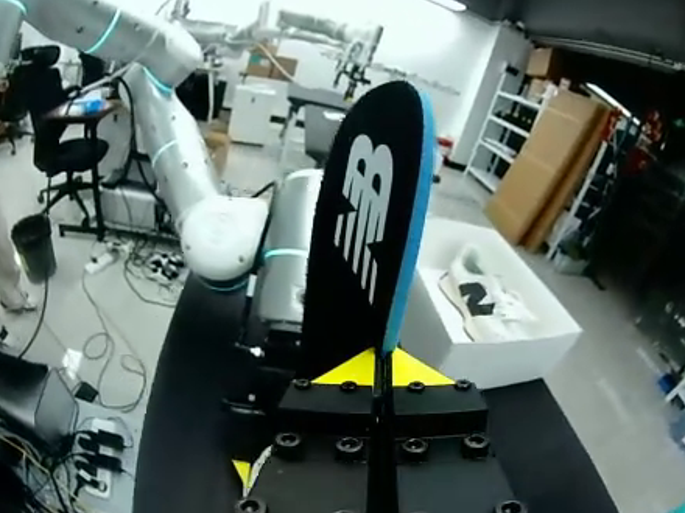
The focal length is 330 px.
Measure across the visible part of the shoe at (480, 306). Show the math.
True size ~ 11.4 cm
Opposite edges: (464, 321), (504, 286)
Size in the image = sqrt((504 - 464)**2 + (321 - 286)**2) = 53 px
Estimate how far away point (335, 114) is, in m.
2.354
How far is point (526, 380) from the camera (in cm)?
56.8
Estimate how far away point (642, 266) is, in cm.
323.3
